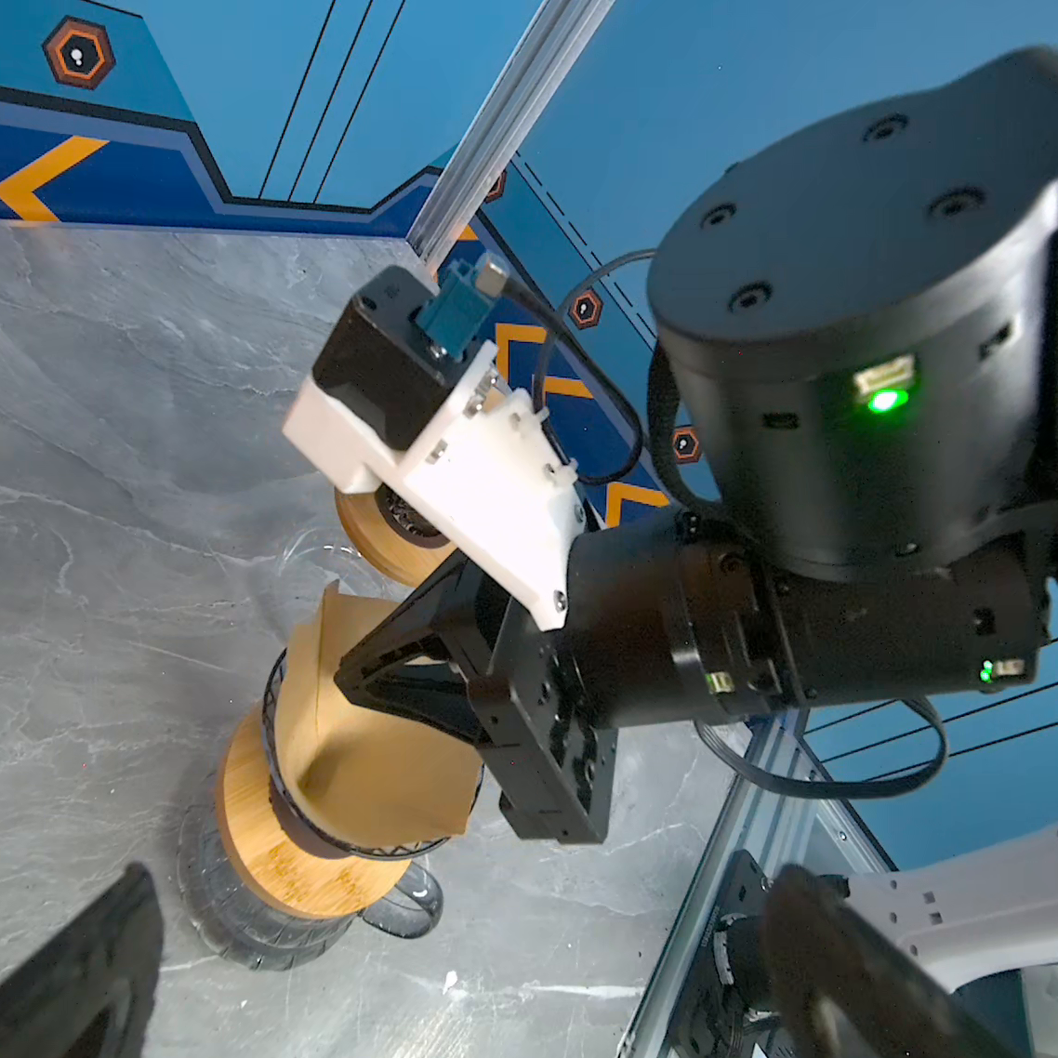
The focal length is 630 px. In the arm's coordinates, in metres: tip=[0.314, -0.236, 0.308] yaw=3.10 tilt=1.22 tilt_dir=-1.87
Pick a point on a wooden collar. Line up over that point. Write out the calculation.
Wooden collar: at (274, 849)
Going straight down, the gripper lands at: (89, 1030)
Gap right in the image ≈ 0.033 m
Gap up in the image ≈ 0.052 m
Image right, in the arm's axes = (cos(yaw), sin(yaw)) = (cos(3.10), sin(3.10)) = (-0.999, 0.042)
Image up, in the arm's axes = (-sin(yaw), cos(yaw)) = (-0.042, -0.999)
Move = gap right · image right + gap up · image up = 0.033 · (-0.999, 0.042) + 0.052 · (-0.042, -0.999) = (-0.035, -0.051) m
Target = tip + move = (0.314, -0.236) + (-0.035, -0.051) = (0.279, -0.287) m
Distance to move = √((-0.035)² + (-0.051)²) = 0.062 m
Lined up already (within 0.02 m)? 0.062 ≥ 0.02, so no
